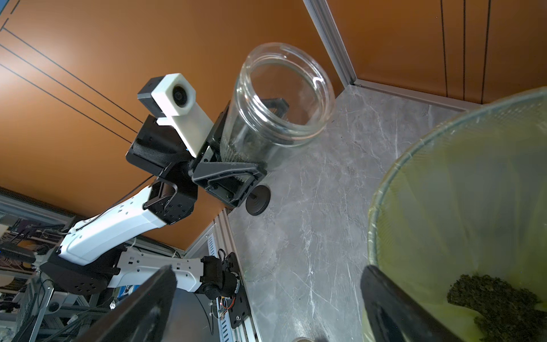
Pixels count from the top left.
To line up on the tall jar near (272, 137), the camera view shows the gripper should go up.
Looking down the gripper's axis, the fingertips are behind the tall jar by 3 inches.
